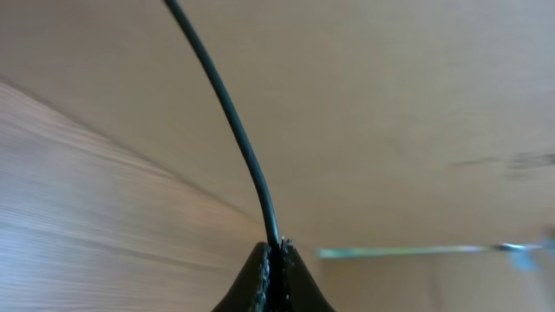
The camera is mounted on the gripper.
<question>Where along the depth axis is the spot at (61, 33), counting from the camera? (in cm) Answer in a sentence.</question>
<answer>As far as I can tell, the spot at (61, 33) is 30.2 centimeters from the camera.</answer>
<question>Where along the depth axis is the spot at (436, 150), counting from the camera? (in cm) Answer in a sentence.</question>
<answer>As far as I can tell, the spot at (436, 150) is 46.8 centimeters from the camera.</answer>
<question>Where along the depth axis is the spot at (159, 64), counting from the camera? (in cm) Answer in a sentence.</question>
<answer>As far as I can tell, the spot at (159, 64) is 33.3 centimeters from the camera.</answer>
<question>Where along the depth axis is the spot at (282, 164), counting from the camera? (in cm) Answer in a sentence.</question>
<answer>As far as I can tell, the spot at (282, 164) is 53.7 centimeters from the camera.</answer>
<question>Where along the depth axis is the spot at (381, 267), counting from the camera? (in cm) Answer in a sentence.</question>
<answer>As far as I can tell, the spot at (381, 267) is 111.0 centimeters from the camera.</answer>
